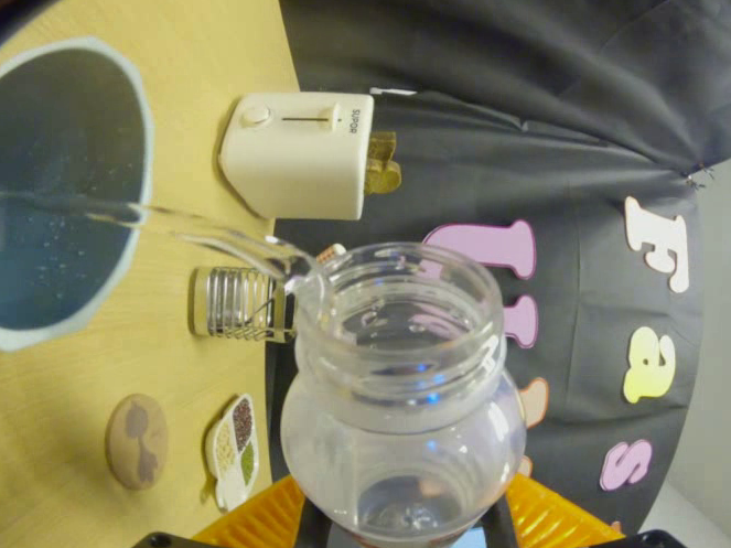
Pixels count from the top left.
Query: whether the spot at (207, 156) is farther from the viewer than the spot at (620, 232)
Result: Nope.
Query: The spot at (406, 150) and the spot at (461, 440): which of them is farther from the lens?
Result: spot at (406, 150)
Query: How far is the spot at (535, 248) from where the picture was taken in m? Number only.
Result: 0.848
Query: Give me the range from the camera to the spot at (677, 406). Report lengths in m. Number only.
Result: 0.753
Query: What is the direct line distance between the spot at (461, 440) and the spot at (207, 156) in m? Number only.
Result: 0.390
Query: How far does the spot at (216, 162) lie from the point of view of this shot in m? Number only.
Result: 0.374
